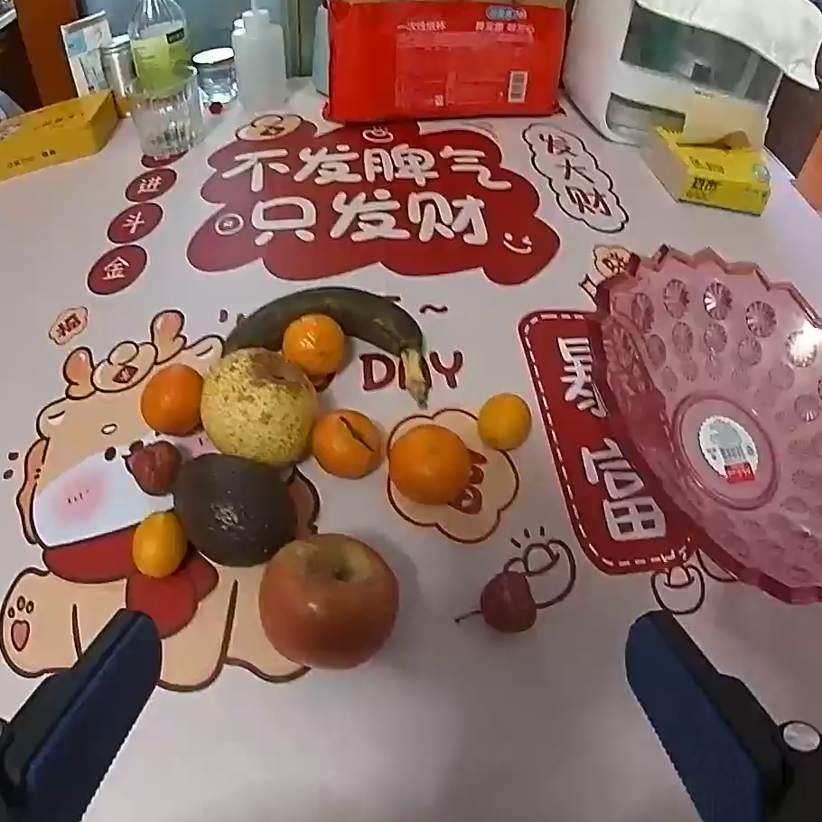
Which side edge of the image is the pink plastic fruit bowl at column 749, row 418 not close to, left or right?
left
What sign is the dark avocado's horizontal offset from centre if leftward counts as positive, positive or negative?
positive
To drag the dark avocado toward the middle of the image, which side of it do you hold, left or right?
right
